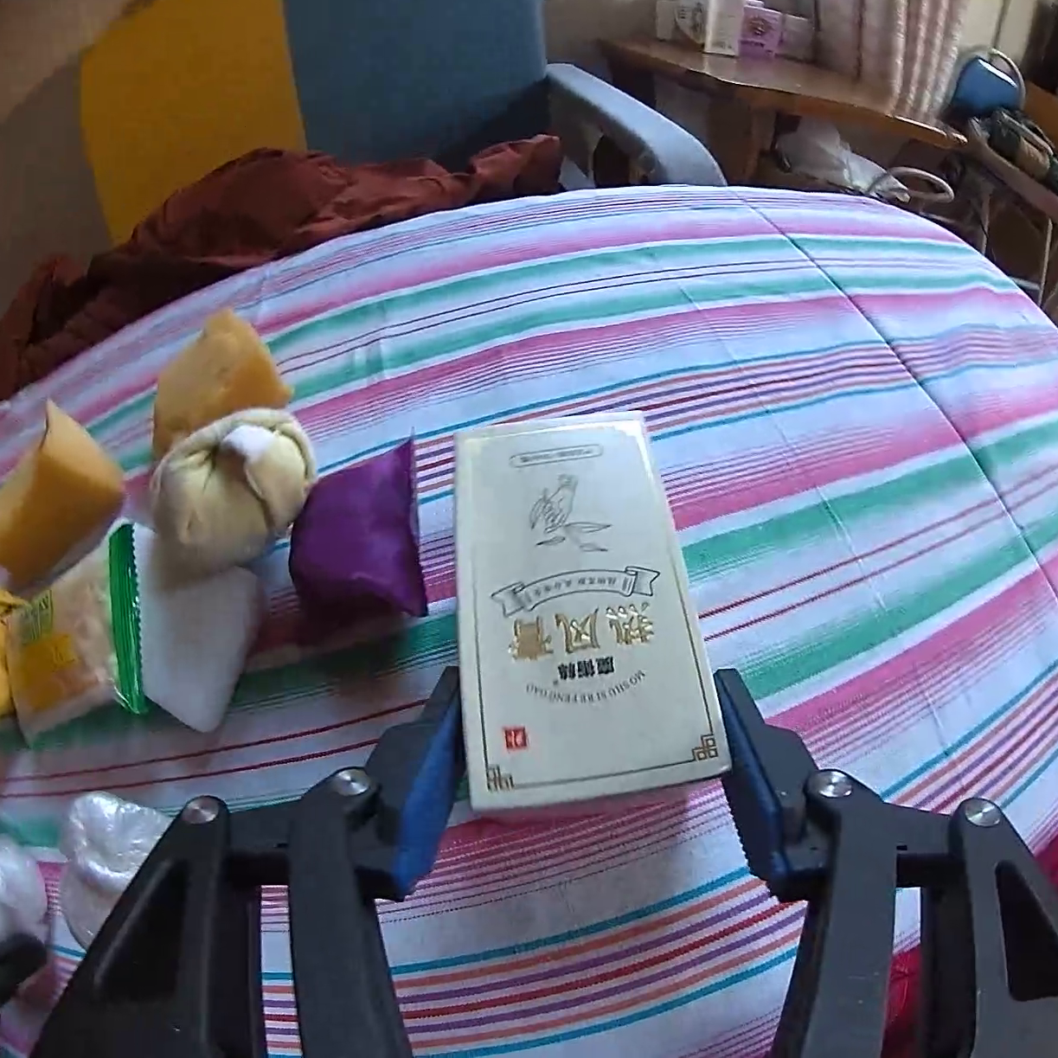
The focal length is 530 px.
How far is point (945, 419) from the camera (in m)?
0.210
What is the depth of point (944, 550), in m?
0.175
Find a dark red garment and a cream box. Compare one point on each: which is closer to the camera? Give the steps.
Dark red garment: at (267, 204), depth ≈ 31.8 cm
Cream box: at (589, 696), depth ≈ 9.9 cm
Compare the depths: 9.9 < 31.8
Closer: cream box
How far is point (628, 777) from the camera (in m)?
0.092
